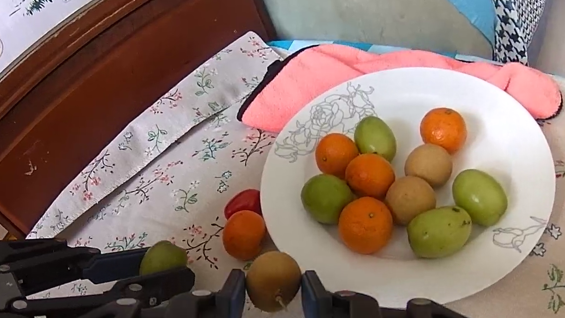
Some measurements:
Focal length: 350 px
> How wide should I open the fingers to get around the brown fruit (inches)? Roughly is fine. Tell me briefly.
Just about 1 inch.
